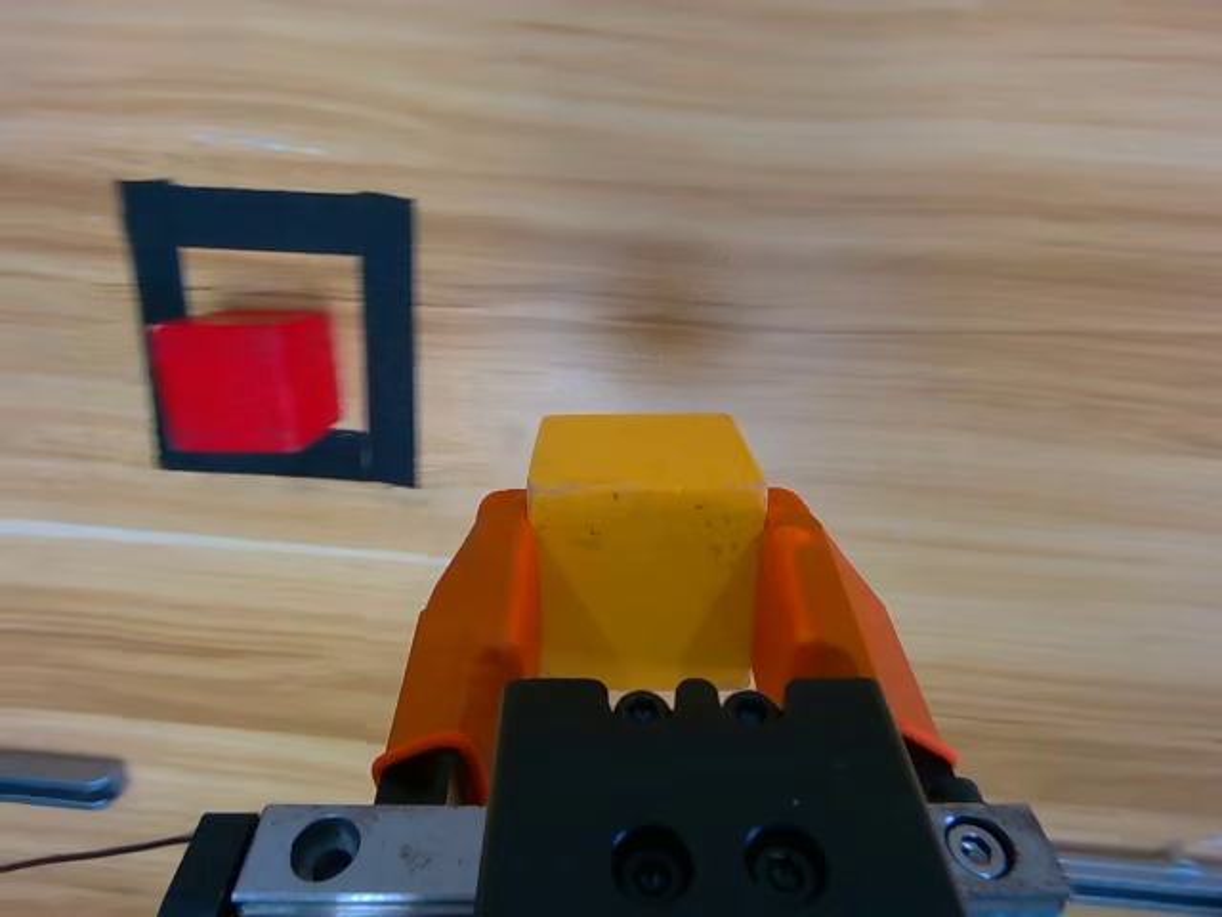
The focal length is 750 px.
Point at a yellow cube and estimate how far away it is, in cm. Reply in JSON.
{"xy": [646, 505], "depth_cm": 12.6}
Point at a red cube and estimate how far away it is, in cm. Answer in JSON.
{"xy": [249, 383], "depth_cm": 22.7}
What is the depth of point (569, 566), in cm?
13.2
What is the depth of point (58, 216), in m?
0.255
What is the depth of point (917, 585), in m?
0.283
